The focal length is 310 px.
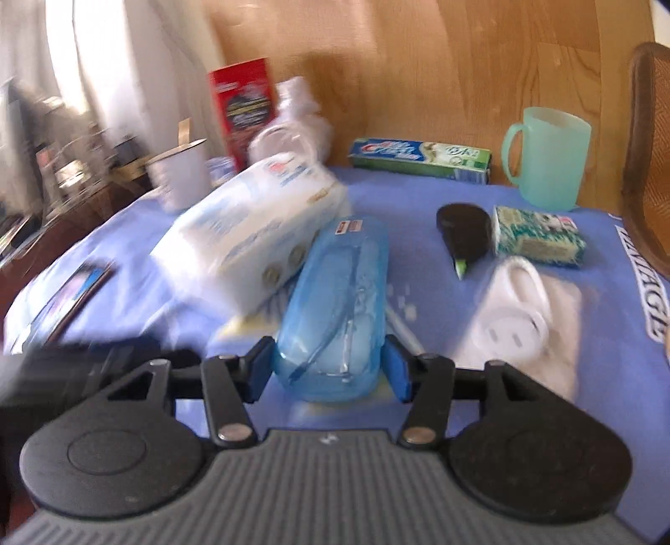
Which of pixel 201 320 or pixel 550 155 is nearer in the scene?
pixel 201 320

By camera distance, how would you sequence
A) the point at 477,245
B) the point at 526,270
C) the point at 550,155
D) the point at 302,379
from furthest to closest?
the point at 550,155, the point at 477,245, the point at 526,270, the point at 302,379

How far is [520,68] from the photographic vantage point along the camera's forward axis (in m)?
0.269

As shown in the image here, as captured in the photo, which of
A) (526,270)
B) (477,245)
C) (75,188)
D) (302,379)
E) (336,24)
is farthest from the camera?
(75,188)

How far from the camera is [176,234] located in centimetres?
18.6

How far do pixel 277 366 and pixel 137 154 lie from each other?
2.263ft

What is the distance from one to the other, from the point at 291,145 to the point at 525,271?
0.298 metres

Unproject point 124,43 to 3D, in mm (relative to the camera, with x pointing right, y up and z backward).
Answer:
(-453, 503, -452)

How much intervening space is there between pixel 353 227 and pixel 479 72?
0.308 metres

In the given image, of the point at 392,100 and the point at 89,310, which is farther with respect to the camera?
the point at 392,100

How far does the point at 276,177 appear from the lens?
22.7cm

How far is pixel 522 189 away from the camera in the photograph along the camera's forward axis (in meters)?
0.286

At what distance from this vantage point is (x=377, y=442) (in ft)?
0.180

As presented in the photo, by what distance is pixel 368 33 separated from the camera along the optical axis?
357 millimetres

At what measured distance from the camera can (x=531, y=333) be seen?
0.130 meters

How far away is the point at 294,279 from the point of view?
0.230m

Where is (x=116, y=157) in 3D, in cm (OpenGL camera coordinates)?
(-49.1, 25.8, -58.0)

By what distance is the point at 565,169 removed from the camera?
234 millimetres

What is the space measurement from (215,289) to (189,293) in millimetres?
40

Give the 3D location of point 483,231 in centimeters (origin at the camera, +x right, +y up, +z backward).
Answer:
(12.2, 2.8, -21.8)

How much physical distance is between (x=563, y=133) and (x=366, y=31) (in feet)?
1.009

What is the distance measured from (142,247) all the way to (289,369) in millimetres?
305
